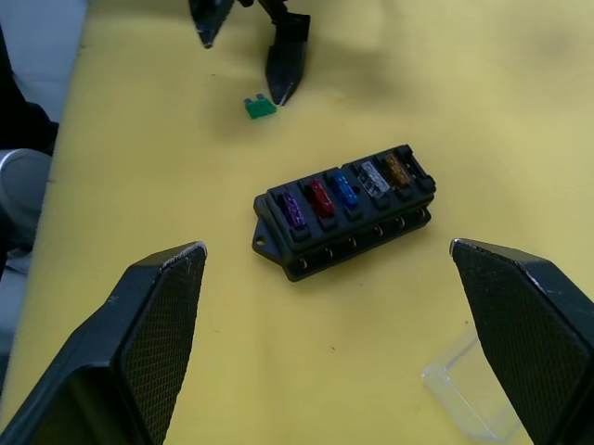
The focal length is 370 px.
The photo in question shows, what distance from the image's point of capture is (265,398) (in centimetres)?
16.0

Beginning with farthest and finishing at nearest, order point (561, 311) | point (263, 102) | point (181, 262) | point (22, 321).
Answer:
point (263, 102) > point (22, 321) > point (181, 262) > point (561, 311)

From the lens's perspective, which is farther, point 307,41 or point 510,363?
point 307,41

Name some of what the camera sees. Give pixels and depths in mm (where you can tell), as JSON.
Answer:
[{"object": "transparent plastic cover", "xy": [471, 388]}, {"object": "black plastic fuse box", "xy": [344, 210], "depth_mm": 178}]

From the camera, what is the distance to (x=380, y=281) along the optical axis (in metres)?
0.198

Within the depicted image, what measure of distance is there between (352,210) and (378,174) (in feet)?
0.088

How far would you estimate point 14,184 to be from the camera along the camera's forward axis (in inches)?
12.37

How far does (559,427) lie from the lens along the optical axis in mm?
62

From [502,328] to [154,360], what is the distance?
0.074 metres

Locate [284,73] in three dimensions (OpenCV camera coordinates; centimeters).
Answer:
(-0.9, -10.3, 25.0)

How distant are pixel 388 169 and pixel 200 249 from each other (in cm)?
12.4

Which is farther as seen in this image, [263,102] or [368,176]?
[263,102]

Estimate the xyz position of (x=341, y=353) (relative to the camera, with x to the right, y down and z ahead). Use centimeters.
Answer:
(2.2, 6.5, 17.5)

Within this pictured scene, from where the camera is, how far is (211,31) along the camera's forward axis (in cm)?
18.8

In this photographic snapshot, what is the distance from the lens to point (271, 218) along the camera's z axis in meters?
0.182

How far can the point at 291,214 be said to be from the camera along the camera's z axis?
0.173 meters

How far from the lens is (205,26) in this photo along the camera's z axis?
18.8cm
